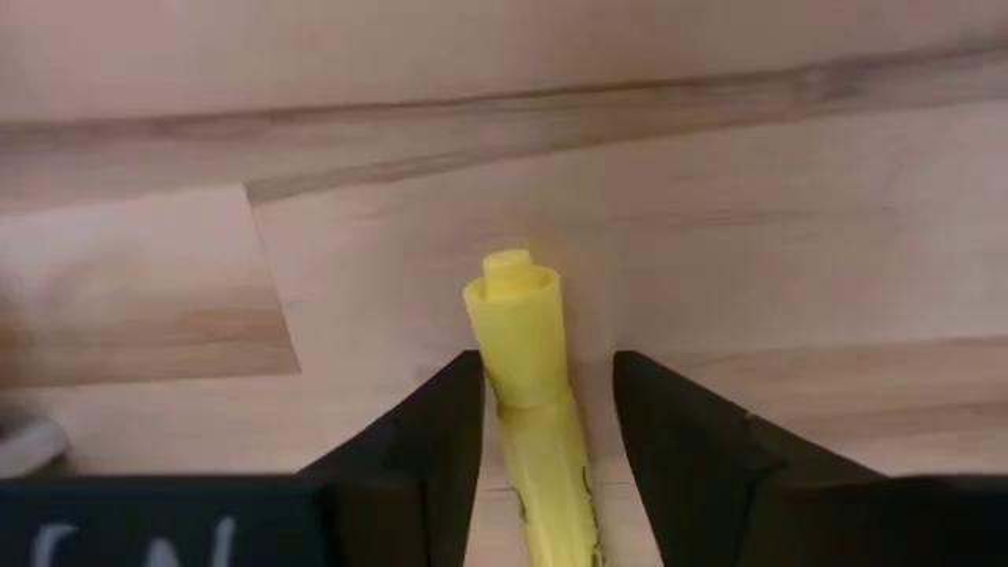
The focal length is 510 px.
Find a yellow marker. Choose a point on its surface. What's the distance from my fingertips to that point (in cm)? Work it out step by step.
Where the fingertips would meet: pixel (555, 377), depth: about 11.0 cm
Yellow marker: pixel (536, 392), depth: about 9.8 cm
Ahead = object depth - fingertip depth = 9.8 - 11.0 = -1.2 cm
Right of the fingertips: about -0.5 cm
Down from the fingertips: about 0.1 cm
Total distance = sqrt(ahead^2 + right^2 + down^2) = sqrt((-1.2)^2 + (-0.5)^2 + 0.1^2) = 1.3 cm
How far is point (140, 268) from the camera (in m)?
0.115
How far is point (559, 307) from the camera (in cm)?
9.8
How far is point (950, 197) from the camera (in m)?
0.084
